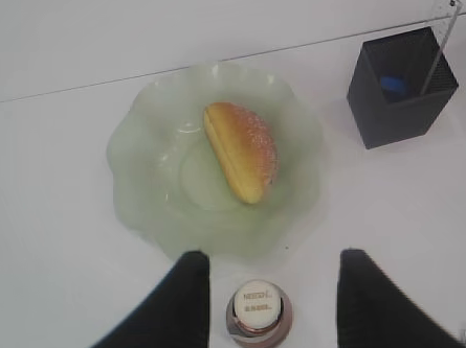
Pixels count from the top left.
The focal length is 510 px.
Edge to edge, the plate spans 8 inches.
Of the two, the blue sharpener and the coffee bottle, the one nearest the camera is the coffee bottle.
